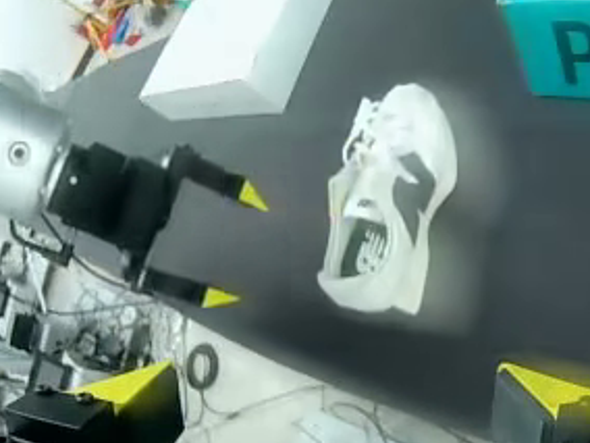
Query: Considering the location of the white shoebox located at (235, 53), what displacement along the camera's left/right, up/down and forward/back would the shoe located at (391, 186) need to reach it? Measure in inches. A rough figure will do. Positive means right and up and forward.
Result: [-9, 10, 9]
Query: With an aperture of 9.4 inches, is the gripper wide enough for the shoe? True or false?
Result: True
